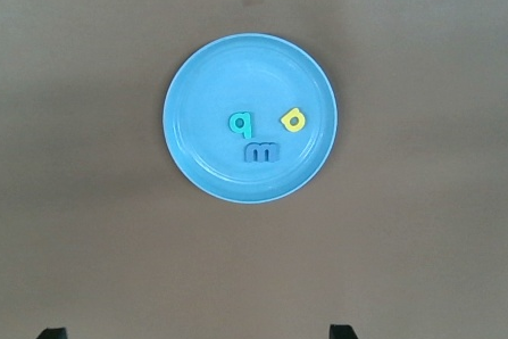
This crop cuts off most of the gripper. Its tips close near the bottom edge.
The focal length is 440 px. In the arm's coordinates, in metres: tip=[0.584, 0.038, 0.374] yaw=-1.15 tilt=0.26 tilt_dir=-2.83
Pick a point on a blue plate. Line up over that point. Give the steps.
Blue plate: pixel (251, 102)
Spot straight below the gripper: (228, 112)
Error right in the image ~ 0.027 m
Error up in the image ~ 0.010 m
Image right, in the arm's axes = (cos(yaw), sin(yaw)) = (cos(-1.15), sin(-1.15)) = (0.408, -0.913)
Image up, in the arm's axes = (-sin(yaw), cos(yaw)) = (0.913, 0.408)
Move = error right * image right + error up * image up = 0.027 * (0.408, -0.913) + 0.010 * (0.913, 0.408) = (0.020, -0.021) m
Goal = tip + move = (0.584, 0.038) + (0.020, -0.021) = (0.604, 0.017) m
Distance to move = sqrt(0.020**2 + (-0.021)**2) = 0.029 m
Lined up before moving (within 0.02 m)? 0.029 >= 0.02, so no
